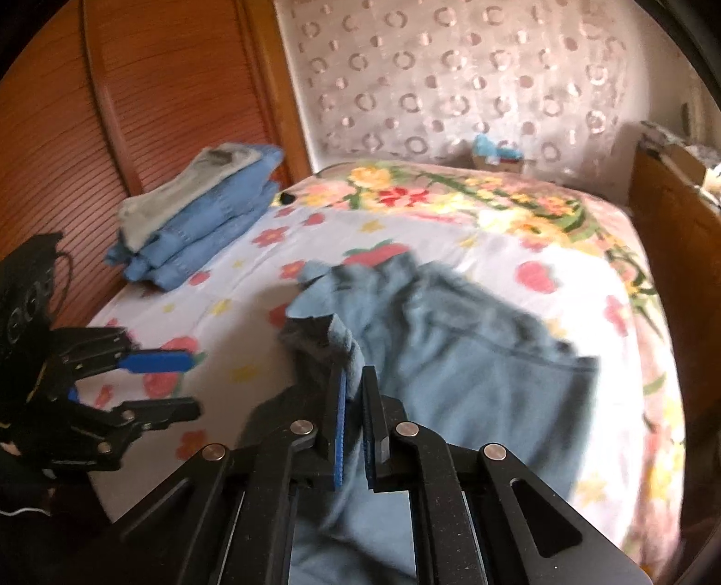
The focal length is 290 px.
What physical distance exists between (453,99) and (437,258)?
5.741 ft

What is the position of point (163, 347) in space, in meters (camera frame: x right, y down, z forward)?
(-0.215, 0.059, 0.254)

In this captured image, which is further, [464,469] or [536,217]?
[536,217]

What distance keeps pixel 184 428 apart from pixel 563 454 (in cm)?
27.7

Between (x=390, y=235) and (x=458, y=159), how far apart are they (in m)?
1.746

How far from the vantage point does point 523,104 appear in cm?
125.7

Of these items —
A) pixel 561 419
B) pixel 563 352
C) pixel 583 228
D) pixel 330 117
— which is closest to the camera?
pixel 561 419

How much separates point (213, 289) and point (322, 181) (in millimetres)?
1018

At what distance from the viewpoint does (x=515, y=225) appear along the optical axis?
817mm

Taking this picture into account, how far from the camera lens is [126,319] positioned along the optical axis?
302 millimetres

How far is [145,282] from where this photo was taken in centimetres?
36.4

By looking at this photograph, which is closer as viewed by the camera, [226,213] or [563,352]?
[563,352]

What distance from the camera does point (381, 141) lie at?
6.131ft

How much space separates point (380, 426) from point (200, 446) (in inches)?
6.86

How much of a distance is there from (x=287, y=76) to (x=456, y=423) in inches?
93.21

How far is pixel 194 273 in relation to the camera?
1.145 ft

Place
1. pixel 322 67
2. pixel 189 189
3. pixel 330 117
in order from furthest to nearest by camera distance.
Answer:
pixel 330 117
pixel 322 67
pixel 189 189

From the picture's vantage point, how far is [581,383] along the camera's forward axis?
15.2cm

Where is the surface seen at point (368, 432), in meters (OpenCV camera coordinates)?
(0.003, 0.042, 0.078)

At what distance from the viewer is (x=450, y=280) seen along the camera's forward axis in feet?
0.826

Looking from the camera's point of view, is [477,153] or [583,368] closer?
[583,368]

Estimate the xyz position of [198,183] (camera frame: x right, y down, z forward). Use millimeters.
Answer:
(-230, -159, 340)

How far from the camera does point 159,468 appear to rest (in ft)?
0.494
